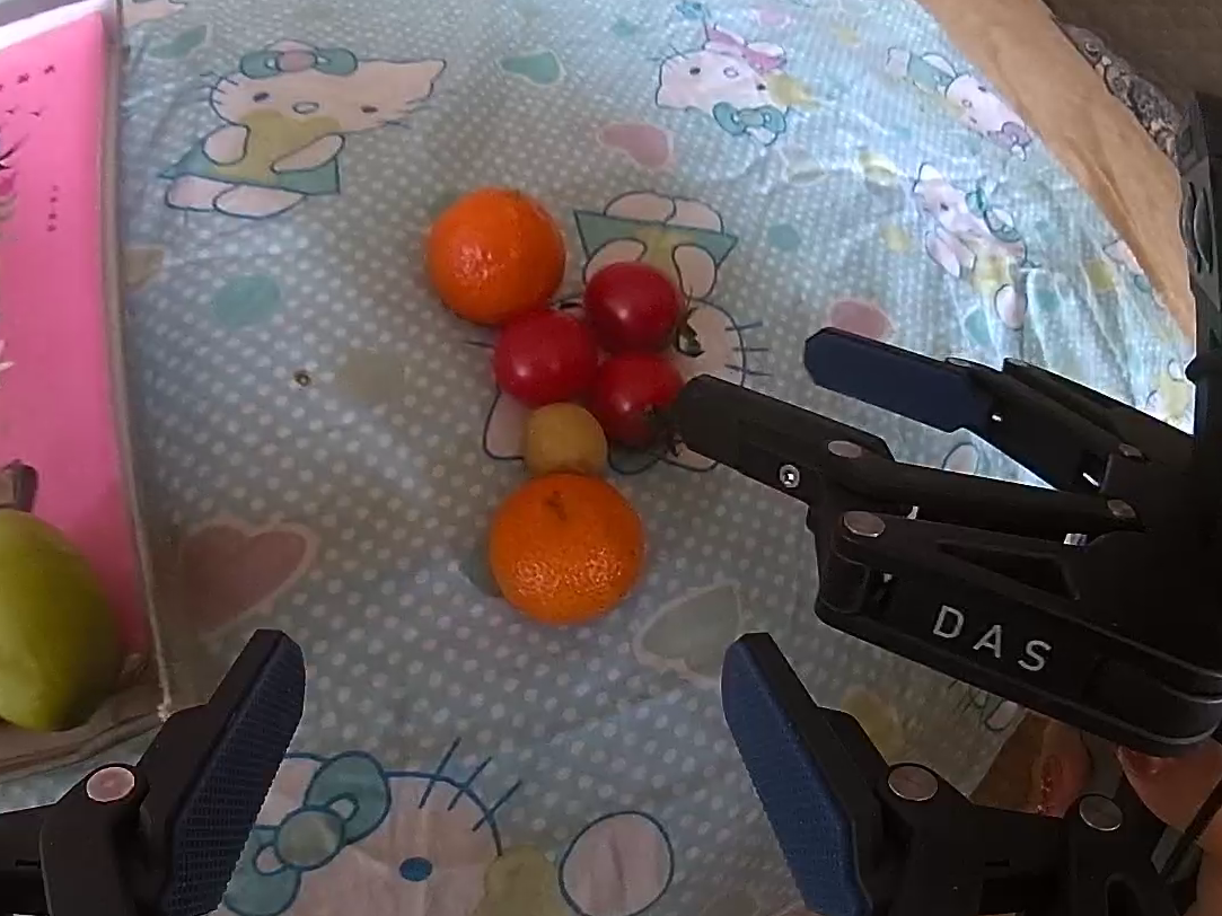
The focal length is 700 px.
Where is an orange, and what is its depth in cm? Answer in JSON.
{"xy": [568, 549], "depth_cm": 16.5}
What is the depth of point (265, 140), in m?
0.23
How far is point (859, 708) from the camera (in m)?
0.18
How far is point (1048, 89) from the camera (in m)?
0.47
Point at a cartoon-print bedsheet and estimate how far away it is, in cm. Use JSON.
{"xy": [511, 824], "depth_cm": 15.2}
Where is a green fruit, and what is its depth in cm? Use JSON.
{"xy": [28, 621], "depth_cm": 11.0}
